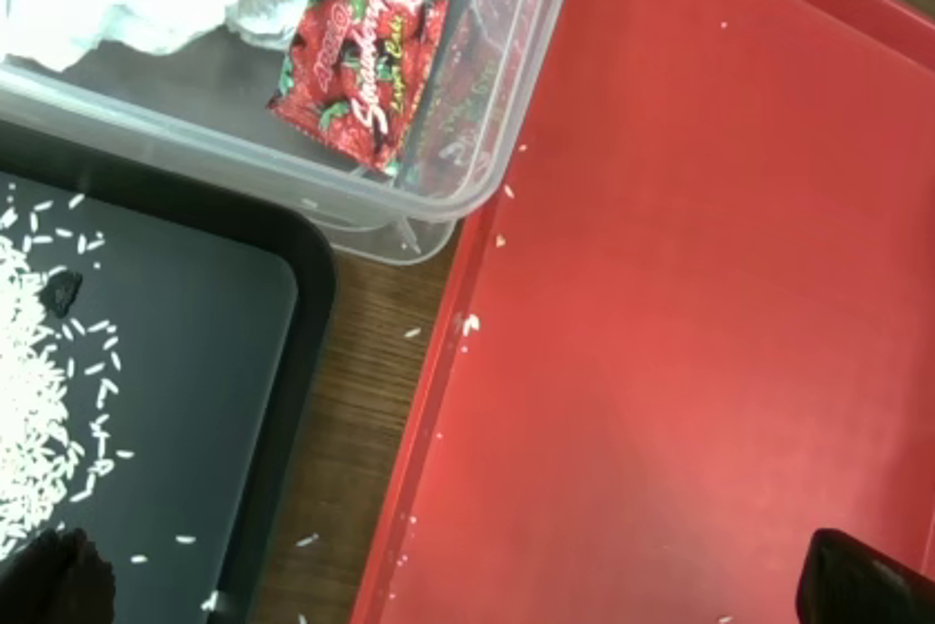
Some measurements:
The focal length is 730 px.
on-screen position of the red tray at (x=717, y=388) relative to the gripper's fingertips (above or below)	Above
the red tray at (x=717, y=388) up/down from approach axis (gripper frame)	104 mm down
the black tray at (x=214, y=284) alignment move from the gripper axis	89 mm left; 36 mm down
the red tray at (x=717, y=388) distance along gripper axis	211 mm
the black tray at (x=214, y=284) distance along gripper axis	173 mm
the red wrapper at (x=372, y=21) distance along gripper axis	222 mm
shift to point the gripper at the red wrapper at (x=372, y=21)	32 mm left; 51 mm up
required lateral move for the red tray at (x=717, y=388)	Right
